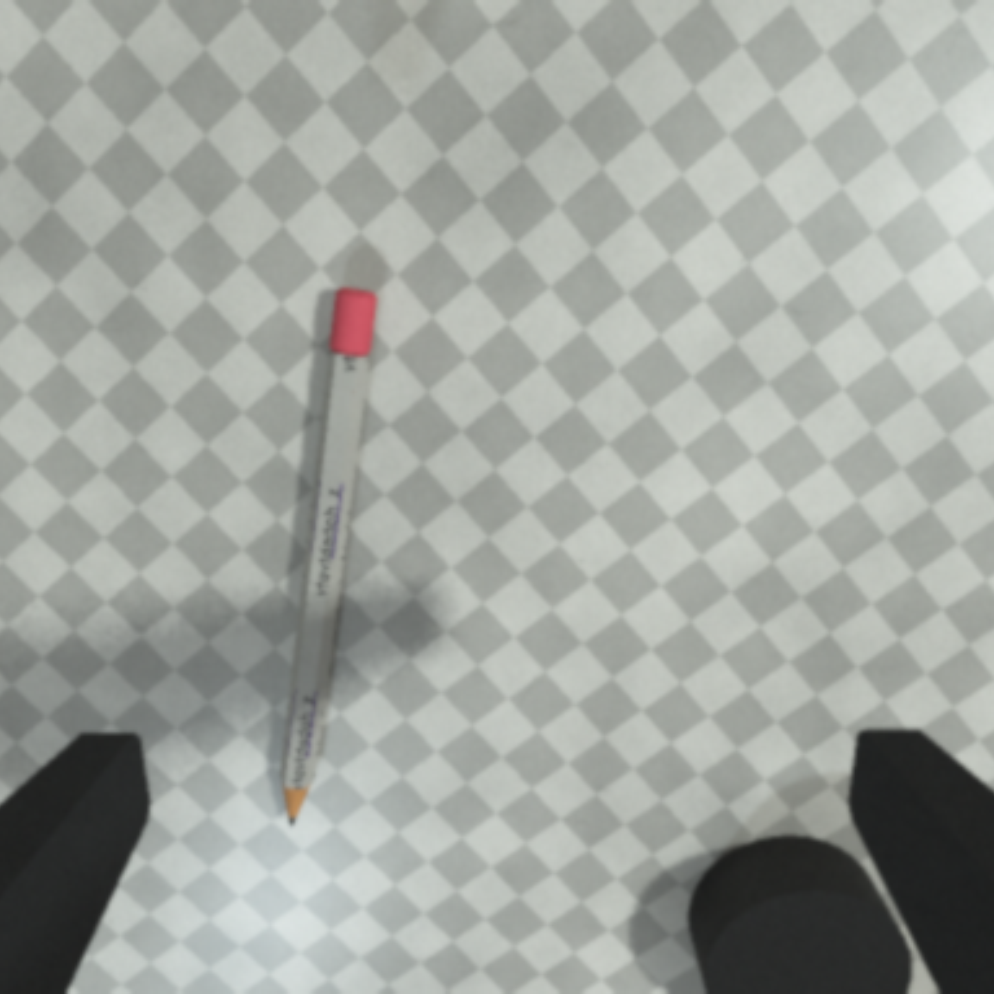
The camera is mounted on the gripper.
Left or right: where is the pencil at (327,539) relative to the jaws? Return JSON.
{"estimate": "left"}
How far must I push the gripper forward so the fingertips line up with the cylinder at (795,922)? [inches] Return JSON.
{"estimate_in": 2.5}
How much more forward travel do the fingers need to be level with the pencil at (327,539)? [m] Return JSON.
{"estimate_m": 0.081}
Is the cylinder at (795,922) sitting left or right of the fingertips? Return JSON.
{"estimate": "right"}
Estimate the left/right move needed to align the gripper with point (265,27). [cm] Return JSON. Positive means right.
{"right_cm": -4.7}
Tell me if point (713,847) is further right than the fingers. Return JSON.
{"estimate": true}
